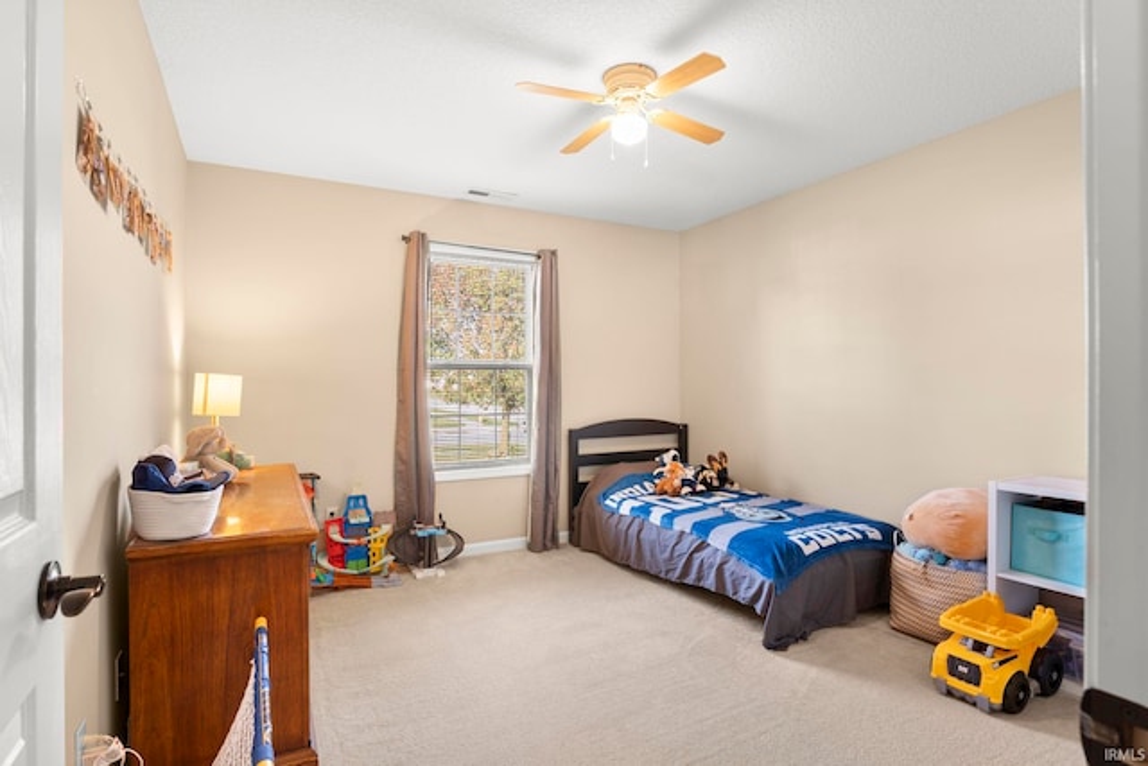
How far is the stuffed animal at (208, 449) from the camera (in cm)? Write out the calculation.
Edges: (190, 430), (235, 479)
Actual size ≈ 29.8 cm
Size in the image = √((235 − 190)² + (479 − 430)²) = 67 px
Focal length ≈ 590 px
Depth = focal length × actual size / size in the image = 590 × 29.8 / 67 = 262.4 cm
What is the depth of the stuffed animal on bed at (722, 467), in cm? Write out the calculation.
Edges: (719, 450), (730, 488)
Actual size ≈ 30.5 cm
Size in the image = √((730 − 719)² + (488 − 450)²) = 40 px
Depth = focal length × actual size / size in the image = 590 × 30.5 / 40 = 449.9 cm
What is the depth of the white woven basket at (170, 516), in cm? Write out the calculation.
Edges: (130, 516), (218, 511)
Actual size ≈ 24.0 cm
Size in the image = √((218 − 130)² + (516 − 511)²) = 88 px
Depth = focal length × actual size / size in the image = 590 × 24.0 / 88 = 160.9 cm
